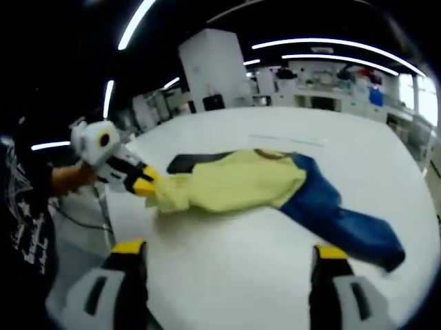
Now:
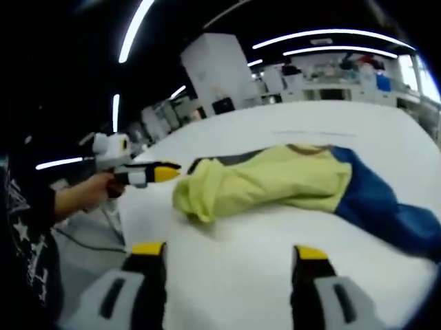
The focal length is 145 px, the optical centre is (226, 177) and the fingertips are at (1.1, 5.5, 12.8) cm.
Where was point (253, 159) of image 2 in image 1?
[224, 160]
